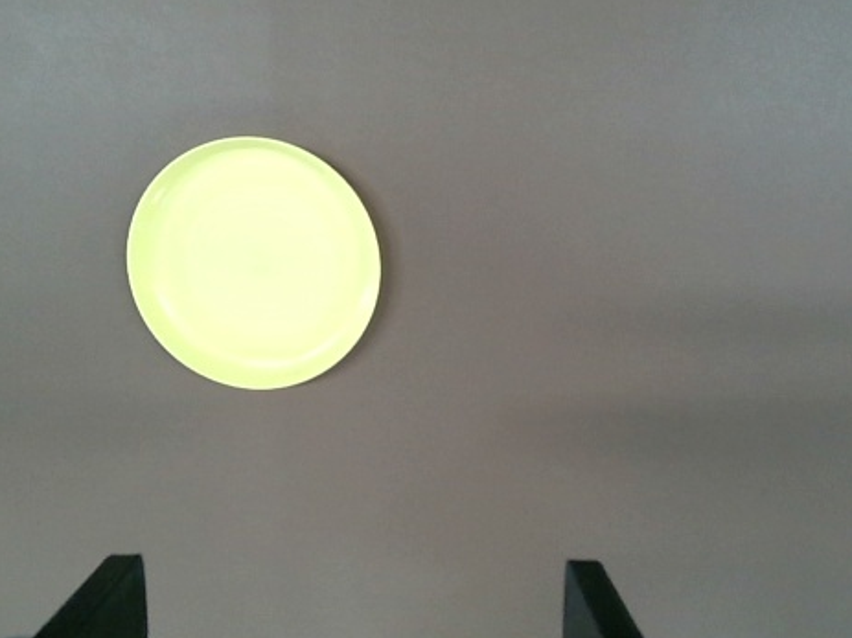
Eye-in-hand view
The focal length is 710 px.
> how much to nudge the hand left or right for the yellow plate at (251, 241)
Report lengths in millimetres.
102 millimetres to the left.
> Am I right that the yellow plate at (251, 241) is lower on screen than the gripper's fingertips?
No.
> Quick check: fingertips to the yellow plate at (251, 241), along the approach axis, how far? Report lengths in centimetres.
37.4 centimetres.
